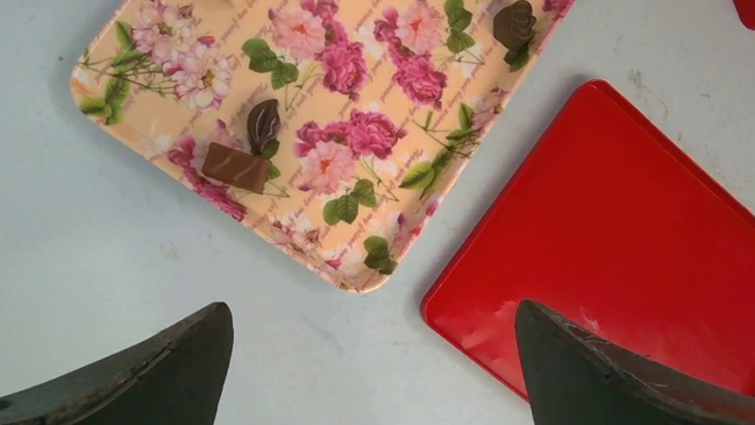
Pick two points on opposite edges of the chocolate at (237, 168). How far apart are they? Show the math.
Actual span ≈ 3.6 cm
Edges: (206, 158), (267, 178)
Span in pixels = sqrt((267 - 206)^2 + (178 - 158)^2) = 64 px
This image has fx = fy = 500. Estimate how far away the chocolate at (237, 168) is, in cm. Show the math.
Distance = focal length * actual span / span in pixels = 500 * 3.6 / 64 = 28.1 cm
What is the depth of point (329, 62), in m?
0.308
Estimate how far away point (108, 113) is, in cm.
28.6
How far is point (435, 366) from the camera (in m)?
0.322
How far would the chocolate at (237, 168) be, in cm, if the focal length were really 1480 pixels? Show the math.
Distance = focal length * actual span / span in pixels = 1480 * 3.6 / 64 = 83.2 cm
